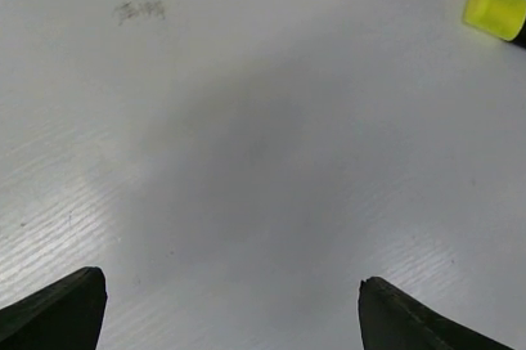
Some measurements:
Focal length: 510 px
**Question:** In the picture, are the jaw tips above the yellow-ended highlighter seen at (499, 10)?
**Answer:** no

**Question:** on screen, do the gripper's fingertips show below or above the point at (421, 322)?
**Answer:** above

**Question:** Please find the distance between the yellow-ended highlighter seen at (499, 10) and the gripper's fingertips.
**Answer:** 26.1 centimeters

